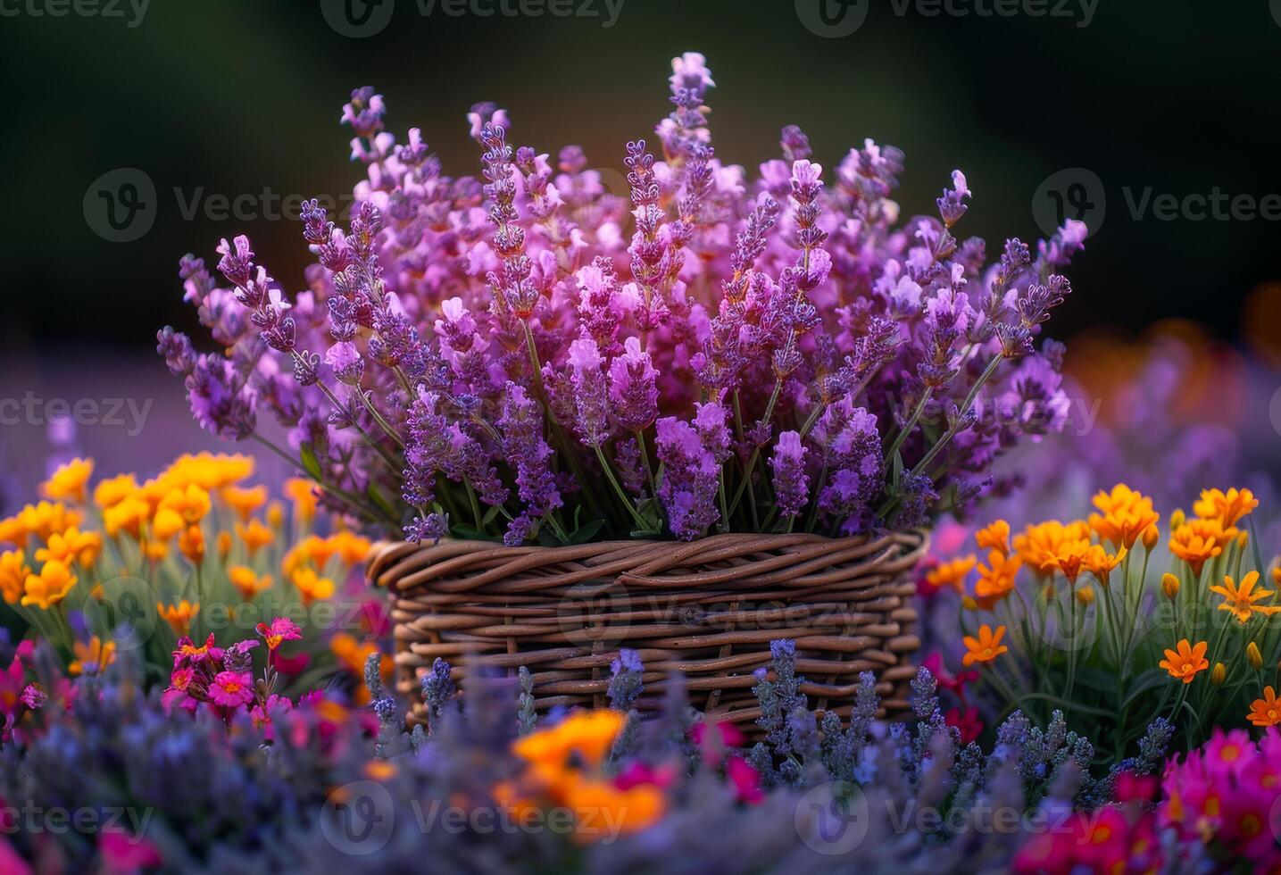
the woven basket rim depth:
80 cm
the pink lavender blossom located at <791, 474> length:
4 cm
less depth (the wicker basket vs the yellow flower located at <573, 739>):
The yellow flower
